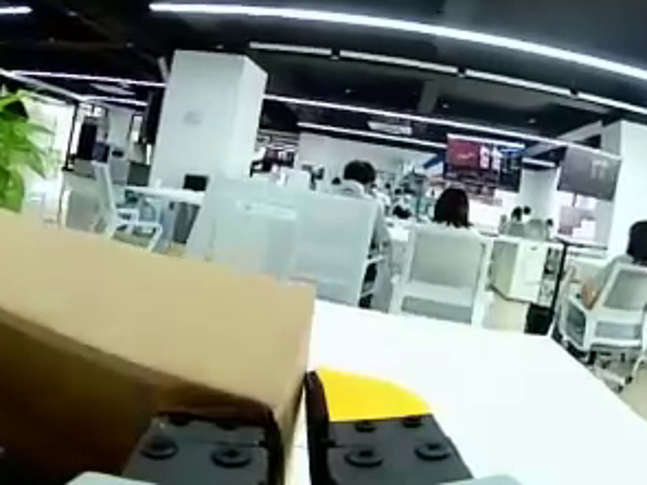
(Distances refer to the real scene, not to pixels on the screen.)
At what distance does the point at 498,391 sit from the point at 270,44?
4688 millimetres

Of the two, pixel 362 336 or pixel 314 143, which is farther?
pixel 314 143

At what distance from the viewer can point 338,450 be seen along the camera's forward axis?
81 mm

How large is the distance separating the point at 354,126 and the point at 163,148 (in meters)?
2.053

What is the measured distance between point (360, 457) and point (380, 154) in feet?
15.883

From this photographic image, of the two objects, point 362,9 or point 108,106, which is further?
point 108,106

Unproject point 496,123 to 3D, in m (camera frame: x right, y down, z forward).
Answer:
(1.958, -1.248, 4.790)

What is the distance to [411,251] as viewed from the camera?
2.683 meters

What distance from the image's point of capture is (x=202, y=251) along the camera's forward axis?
1.139 m

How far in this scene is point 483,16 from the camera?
133.20 inches

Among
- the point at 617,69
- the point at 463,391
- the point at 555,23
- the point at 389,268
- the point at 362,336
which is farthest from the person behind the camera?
the point at 617,69

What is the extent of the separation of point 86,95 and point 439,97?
3.905m

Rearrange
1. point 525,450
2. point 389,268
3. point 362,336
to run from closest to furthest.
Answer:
point 525,450, point 362,336, point 389,268

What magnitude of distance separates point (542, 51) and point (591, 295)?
2.407 meters

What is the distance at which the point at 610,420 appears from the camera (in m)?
0.537

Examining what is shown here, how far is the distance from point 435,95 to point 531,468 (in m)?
4.732

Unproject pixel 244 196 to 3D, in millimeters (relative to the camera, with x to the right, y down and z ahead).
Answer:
(-200, -116, 1159)

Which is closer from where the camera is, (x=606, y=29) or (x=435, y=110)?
(x=606, y=29)

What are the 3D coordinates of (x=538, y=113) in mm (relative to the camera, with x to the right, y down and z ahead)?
(2566, -1410, 4878)

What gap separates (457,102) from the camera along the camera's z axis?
4718 mm

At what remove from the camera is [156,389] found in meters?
0.091

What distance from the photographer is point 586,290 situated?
260.9 centimetres

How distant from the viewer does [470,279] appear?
2.507 m
